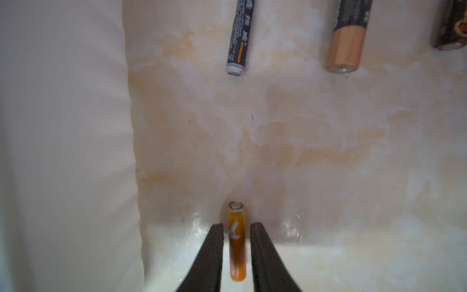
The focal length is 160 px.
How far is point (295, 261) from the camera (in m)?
0.105
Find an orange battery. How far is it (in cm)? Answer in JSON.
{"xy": [236, 210], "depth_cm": 9.5}
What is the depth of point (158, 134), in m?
0.097
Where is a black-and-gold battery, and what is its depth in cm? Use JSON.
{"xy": [352, 17], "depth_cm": 7.6}
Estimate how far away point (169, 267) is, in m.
0.108
